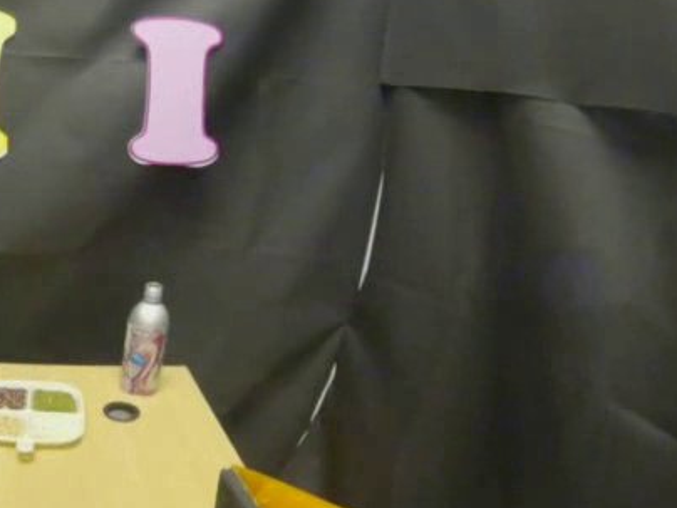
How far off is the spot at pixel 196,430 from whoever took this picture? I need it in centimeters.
70.8 cm.
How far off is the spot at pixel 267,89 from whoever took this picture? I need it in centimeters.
100.3 cm.
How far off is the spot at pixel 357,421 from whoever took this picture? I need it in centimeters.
114.4 cm.
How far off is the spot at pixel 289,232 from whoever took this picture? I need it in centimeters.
107.9 cm.
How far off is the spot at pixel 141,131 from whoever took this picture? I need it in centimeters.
87.9 cm.
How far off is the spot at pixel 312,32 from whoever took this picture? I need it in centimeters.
103.6 cm.
